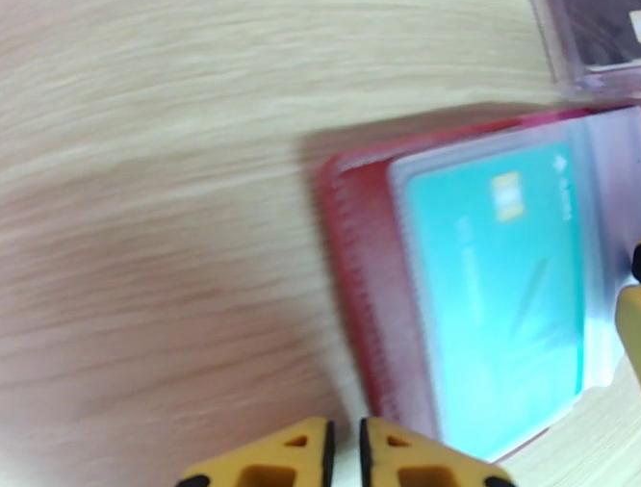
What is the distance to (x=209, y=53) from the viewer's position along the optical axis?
0.256 feet

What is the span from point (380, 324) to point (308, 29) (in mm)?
70

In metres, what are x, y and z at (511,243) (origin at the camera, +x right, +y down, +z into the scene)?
(0.049, 0.000, 0.097)

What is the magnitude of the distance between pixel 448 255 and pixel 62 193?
3.50 inches

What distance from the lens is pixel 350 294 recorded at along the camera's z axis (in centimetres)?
9.1

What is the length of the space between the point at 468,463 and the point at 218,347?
0.191 ft

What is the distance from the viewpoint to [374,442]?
77mm

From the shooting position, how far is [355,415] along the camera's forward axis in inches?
3.82

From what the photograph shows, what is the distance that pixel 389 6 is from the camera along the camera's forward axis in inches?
3.50

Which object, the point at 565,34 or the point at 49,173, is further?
the point at 565,34

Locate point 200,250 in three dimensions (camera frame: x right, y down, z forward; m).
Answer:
(-0.025, 0.002, 0.082)

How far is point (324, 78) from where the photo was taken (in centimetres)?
8.6

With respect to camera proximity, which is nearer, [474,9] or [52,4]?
[52,4]

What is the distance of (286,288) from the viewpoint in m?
0.09

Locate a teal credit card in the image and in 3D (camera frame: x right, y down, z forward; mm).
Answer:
(498,288), at (46, 12, 97)

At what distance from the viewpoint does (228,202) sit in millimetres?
83

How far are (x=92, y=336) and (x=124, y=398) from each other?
0.054ft

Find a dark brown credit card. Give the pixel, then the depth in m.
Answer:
(635, 1), 0.075 m

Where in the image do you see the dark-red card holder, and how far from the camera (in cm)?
(367, 299), 9.0 cm
